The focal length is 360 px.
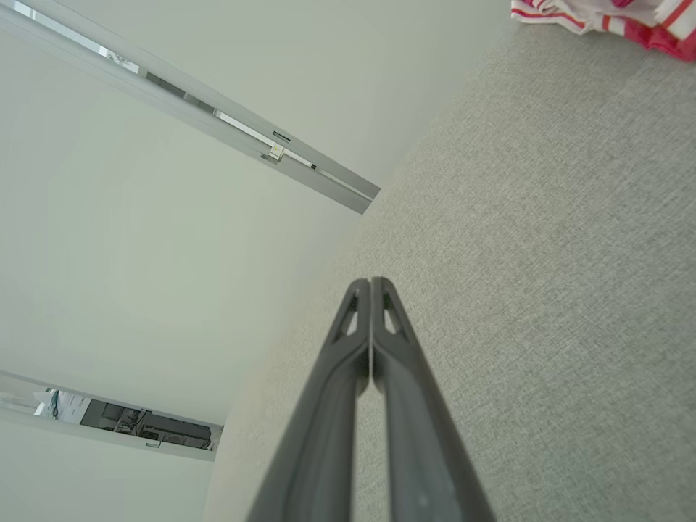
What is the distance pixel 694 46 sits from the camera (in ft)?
0.49

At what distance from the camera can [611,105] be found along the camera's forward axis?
188 mm

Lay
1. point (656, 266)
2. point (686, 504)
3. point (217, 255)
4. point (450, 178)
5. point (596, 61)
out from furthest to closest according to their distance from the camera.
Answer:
point (217, 255) > point (450, 178) > point (596, 61) > point (656, 266) > point (686, 504)

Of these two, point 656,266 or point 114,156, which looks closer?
point 656,266

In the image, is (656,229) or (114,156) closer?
(656,229)

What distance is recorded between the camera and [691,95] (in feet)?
0.50

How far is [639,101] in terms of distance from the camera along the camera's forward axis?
175 mm

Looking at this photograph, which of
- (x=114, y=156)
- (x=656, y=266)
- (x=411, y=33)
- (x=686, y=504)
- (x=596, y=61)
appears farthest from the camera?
(x=114, y=156)

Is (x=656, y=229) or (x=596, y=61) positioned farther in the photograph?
(x=596, y=61)

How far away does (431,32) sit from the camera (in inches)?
24.66

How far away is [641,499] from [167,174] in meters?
0.85

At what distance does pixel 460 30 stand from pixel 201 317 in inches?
36.24

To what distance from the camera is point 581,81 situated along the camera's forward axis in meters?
0.21

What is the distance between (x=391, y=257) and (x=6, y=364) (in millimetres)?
1352

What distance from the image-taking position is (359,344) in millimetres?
79

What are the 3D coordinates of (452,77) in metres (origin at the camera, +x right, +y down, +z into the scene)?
(0.198, -0.349, 0.672)

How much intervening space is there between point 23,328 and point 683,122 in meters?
1.38

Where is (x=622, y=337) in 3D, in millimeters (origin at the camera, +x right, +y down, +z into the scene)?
(114, 32, 143)

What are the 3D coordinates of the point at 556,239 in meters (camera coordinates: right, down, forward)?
(0.110, -0.011, 0.186)

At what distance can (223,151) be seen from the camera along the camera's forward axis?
29.13 inches

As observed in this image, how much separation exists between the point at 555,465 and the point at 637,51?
0.22 meters

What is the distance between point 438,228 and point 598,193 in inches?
4.72

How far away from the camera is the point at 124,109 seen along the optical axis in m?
0.68
